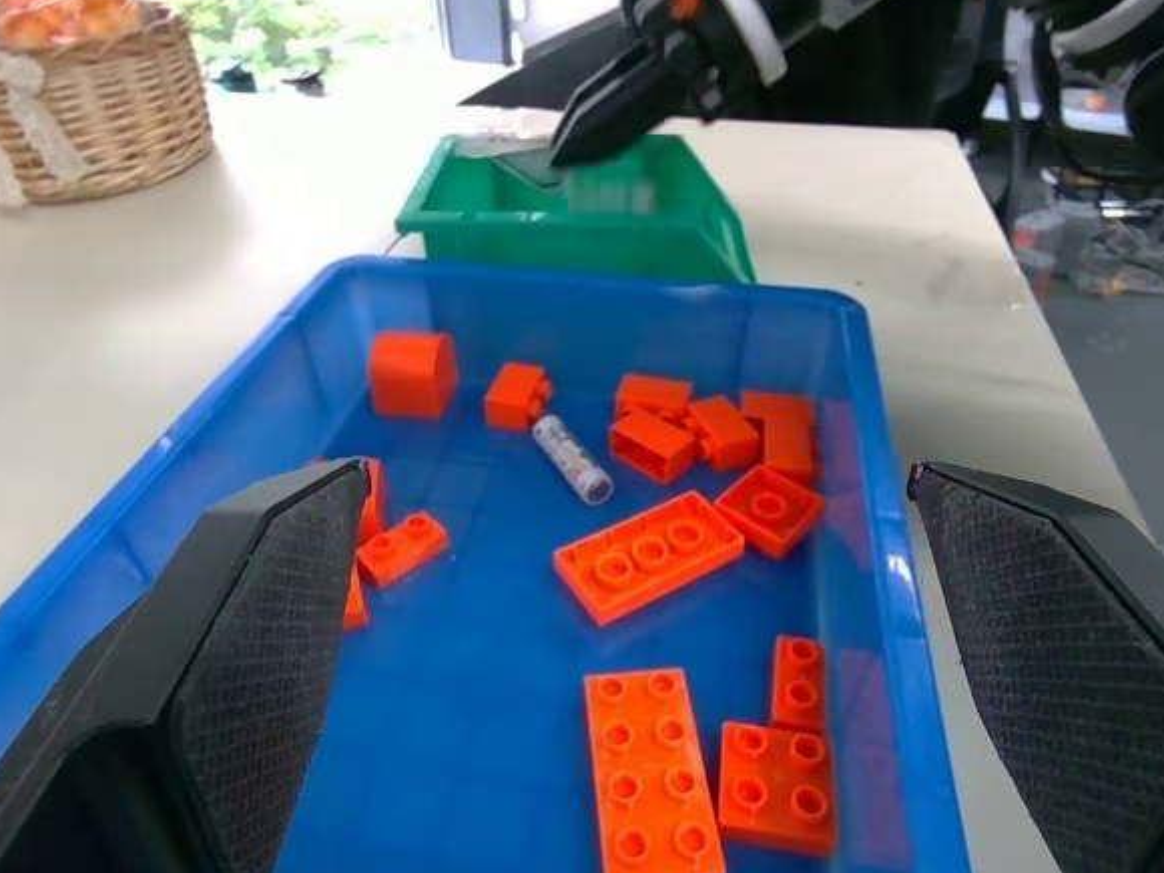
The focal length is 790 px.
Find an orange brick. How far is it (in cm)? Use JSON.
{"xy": [659, 835], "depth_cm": 19.5}
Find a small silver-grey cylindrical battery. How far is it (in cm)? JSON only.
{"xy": [564, 452], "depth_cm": 30.6}
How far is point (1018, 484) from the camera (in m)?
0.09
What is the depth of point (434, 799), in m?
0.21
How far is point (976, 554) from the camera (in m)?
0.09
